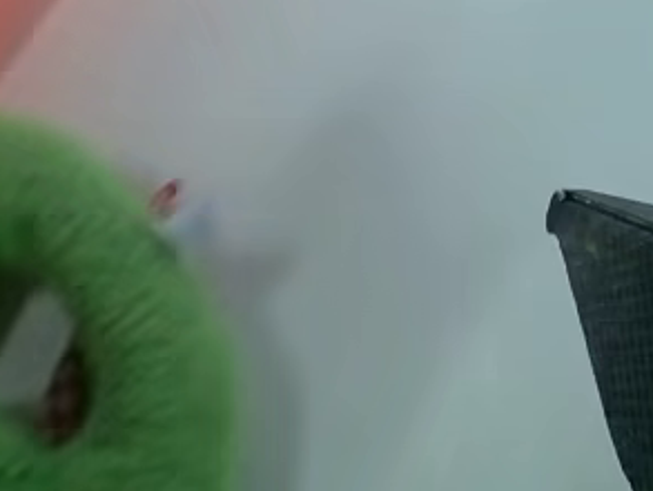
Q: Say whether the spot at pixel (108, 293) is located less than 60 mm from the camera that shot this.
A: No.
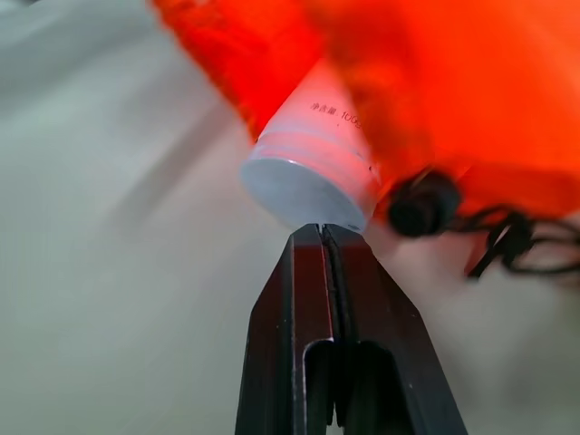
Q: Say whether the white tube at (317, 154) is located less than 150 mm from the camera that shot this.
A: Yes.
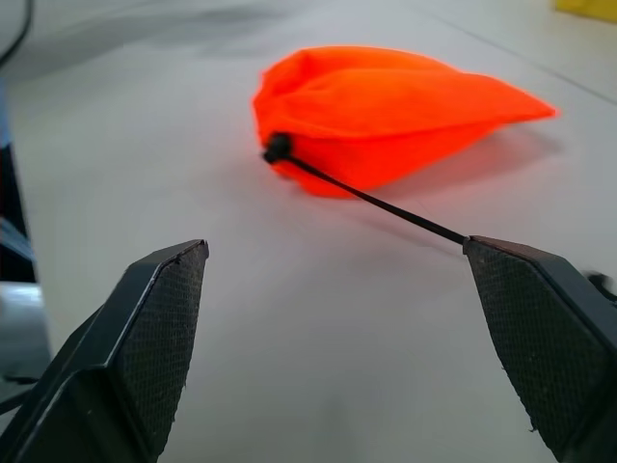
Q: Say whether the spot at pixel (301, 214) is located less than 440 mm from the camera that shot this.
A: Yes.
